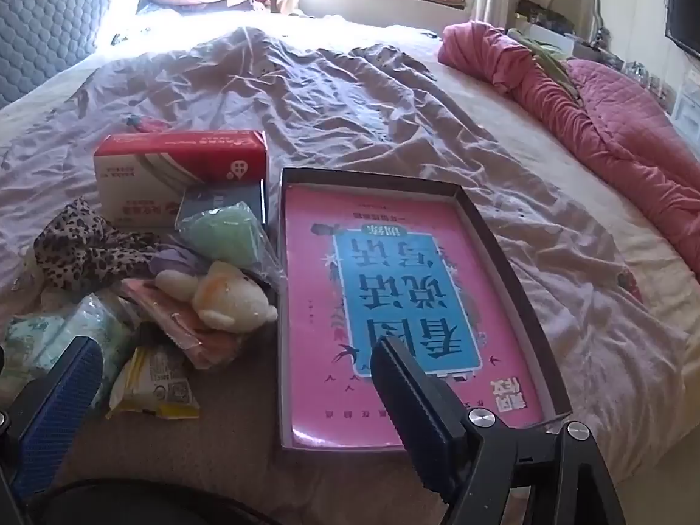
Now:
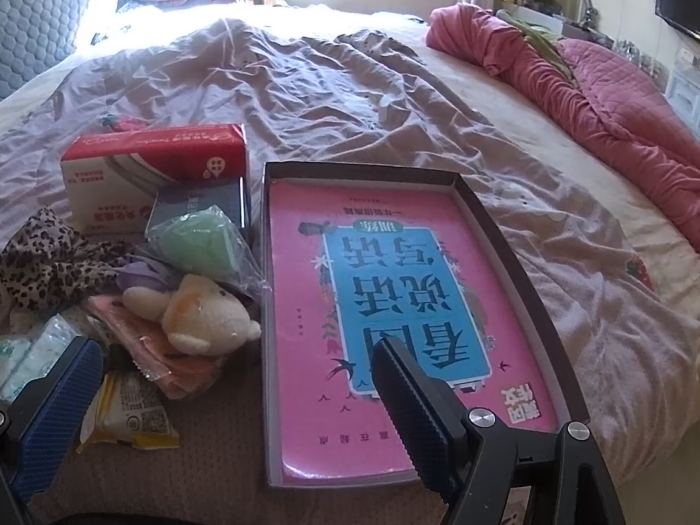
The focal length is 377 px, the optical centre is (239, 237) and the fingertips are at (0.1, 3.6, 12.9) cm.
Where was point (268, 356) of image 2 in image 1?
[283, 337]
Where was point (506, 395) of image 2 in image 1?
[495, 386]
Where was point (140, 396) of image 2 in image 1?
[167, 368]
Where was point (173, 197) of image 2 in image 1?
[199, 195]
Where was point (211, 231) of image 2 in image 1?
[239, 224]
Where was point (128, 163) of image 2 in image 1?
[158, 162]
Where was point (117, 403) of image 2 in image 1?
[145, 373]
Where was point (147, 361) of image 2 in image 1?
[179, 334]
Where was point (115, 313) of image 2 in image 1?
[147, 293]
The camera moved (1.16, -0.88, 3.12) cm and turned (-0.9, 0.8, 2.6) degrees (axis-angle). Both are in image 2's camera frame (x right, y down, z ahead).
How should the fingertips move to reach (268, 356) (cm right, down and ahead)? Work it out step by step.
Same point in image 1: (283, 337)
Lens distortion: small
Corrected for the turn = (283, 337) rotated by (0.9, -0.8, -2.6) degrees = (282, 329)
Shift in y = 329 − 356 = -27 px
Pixels from centre = 329 − 237 = 92 px
Depth = (focal length × move down − pixels from centre × move ahead) / shift = (377 × (-0.88) − 92 × 3.12) / (-27) = (-331.76 − 287.04) / (-27) = -618.8 / (-27) = 22.9 cm
Right of the camera ≈ 1.8 cm
Down from the camera ≈ 7.5 cm
Offset = (right, down, depth) − fingertips = (1.8, 7.5, 22.9) − (0.1, 3.6, 12.9) = (1.7, 3.9, 10.0) cm
Between the fingers? no
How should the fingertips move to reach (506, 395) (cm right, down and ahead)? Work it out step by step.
Same point in image 1: (495, 386)
Lens distortion: too large to triangulate
Depth ≈ 20.1 cm
Right of the camera ≈ 19.0 cm
Down from the camera ≈ 11.3 cm
Offset = (right, down, depth) − fingertips = (19.0, 11.3, 20.1) − (0.1, 3.6, 12.9) = (18.9, 7.7, 7.2) cm
Between the fingers? no
